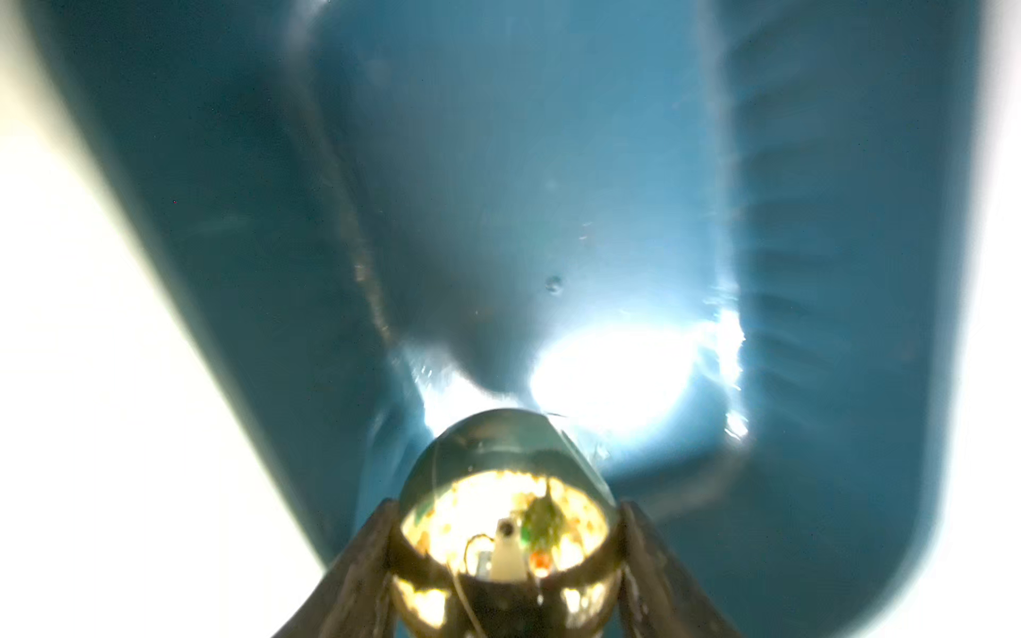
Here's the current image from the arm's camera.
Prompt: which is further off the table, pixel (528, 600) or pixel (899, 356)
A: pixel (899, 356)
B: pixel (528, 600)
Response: B

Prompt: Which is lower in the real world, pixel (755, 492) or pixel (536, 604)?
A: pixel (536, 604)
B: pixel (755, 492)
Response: B

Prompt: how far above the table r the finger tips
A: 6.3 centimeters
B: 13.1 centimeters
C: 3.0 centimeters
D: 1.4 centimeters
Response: A

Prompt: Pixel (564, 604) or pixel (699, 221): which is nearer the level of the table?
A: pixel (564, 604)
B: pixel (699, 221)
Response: B

